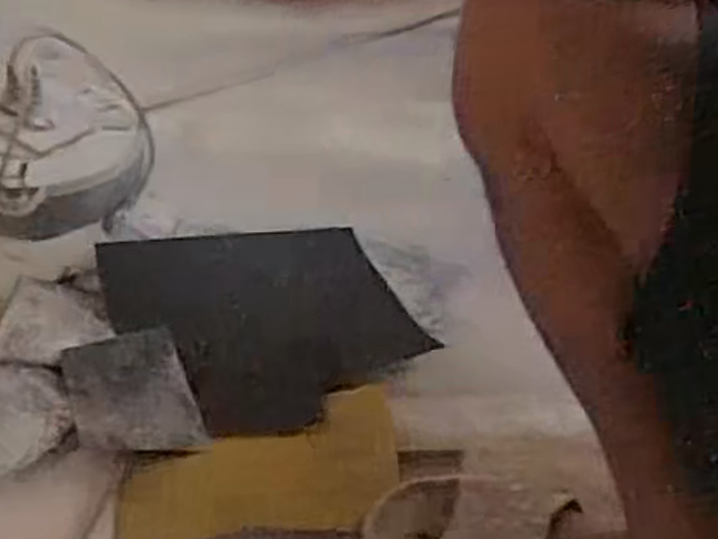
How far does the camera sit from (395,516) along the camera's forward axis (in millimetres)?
713

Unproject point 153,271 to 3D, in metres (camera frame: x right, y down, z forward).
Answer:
(-0.191, 0.002, 0.906)

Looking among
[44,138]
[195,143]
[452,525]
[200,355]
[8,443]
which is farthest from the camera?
[195,143]

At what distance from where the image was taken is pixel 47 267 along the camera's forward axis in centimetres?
93.1

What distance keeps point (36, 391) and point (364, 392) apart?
0.894 ft

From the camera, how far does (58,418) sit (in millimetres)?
780

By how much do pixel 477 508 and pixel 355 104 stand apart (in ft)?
2.119

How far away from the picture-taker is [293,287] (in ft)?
3.072

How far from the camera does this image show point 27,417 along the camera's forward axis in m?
0.778

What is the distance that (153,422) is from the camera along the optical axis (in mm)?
790

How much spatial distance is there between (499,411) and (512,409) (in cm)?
1.3

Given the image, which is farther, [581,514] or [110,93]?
[110,93]

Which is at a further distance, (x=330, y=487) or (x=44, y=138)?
(x=44, y=138)

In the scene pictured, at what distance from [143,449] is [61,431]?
68 millimetres

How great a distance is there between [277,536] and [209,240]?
32.9cm

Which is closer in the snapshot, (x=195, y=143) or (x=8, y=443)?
(x=8, y=443)

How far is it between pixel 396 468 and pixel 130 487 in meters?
0.204

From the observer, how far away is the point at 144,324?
34.47 inches

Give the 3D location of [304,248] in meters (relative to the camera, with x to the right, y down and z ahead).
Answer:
(-0.055, -0.021, 0.985)

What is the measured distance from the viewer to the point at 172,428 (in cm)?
78.8

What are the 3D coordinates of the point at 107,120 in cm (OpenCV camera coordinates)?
(-27.0, -16.0, 104.3)

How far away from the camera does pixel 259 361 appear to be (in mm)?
871

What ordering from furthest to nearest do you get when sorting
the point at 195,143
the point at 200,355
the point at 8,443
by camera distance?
1. the point at 195,143
2. the point at 200,355
3. the point at 8,443
